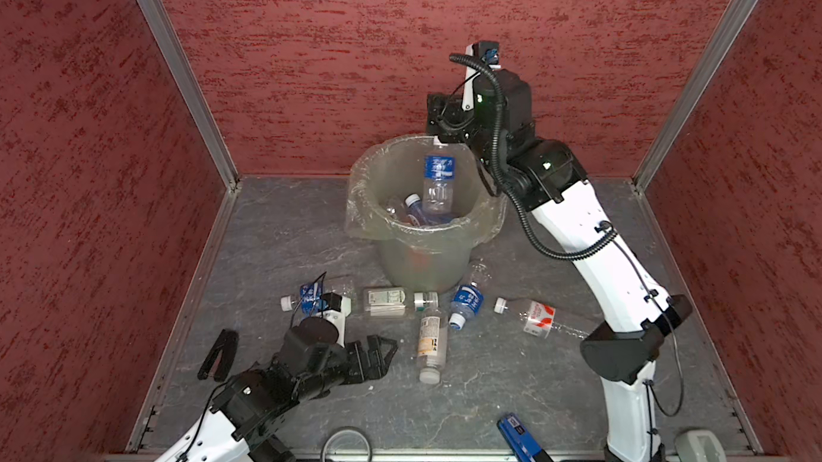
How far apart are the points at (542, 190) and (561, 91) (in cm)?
64.7
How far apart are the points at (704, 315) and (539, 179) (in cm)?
80.6
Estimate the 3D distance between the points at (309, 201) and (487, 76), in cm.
82.2
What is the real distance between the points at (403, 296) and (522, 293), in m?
0.288
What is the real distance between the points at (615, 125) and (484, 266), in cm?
52.9
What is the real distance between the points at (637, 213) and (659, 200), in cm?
8.9
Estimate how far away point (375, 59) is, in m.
0.976
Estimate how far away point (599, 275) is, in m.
0.510
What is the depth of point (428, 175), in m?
0.890
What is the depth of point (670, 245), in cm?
114.7
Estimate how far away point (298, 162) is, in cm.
124.4
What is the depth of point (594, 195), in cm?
51.4
